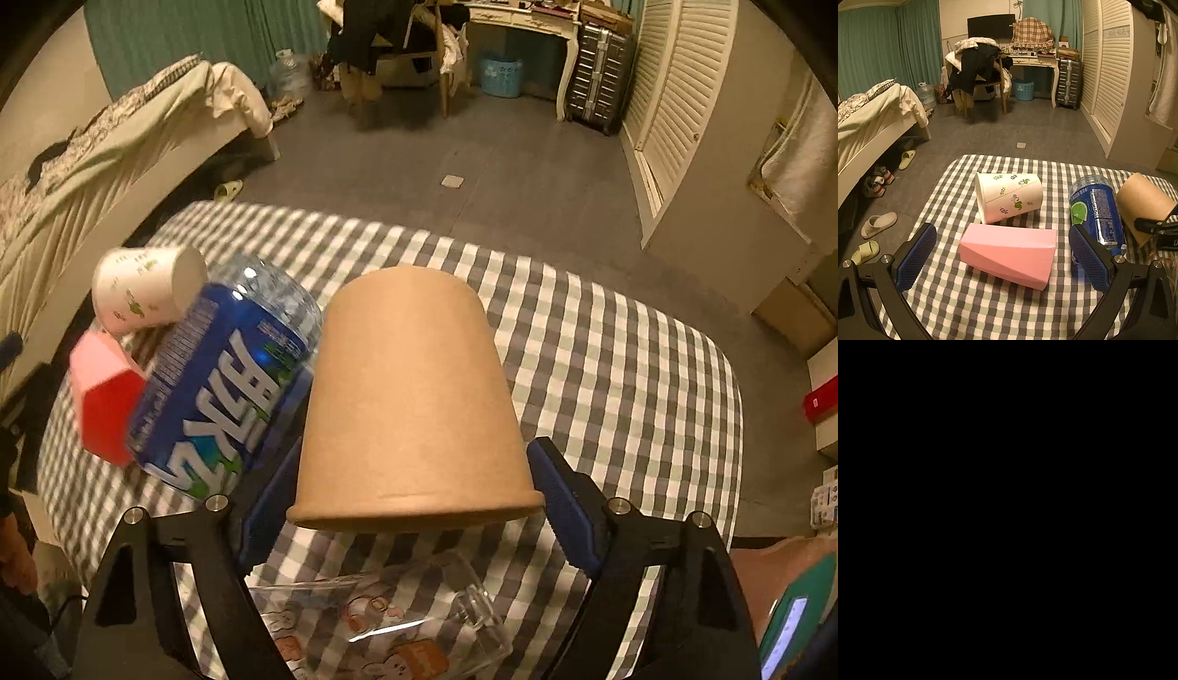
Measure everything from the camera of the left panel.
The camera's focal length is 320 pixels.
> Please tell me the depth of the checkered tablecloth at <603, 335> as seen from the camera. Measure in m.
0.177 metres
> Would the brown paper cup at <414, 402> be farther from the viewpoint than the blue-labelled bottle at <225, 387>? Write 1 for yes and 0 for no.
0
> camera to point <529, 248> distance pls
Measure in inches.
35.4 inches
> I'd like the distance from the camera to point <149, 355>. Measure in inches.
7.1 inches
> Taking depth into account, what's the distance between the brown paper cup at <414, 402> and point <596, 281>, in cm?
95.8 centimetres
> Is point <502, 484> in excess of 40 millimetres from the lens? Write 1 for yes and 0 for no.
1
